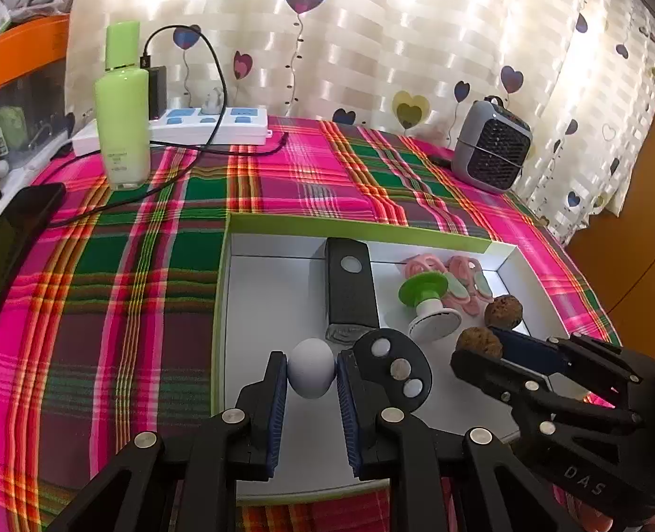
The spot at (208, 134) lies at roughly 28.0 cm from the camera.
From the camera's viewpoint, the farther of the spot at (342, 264) and the spot at (375, 525) is the spot at (342, 264).
From where the picture was taken, the spot at (209, 230) is about 19.5 cm away.
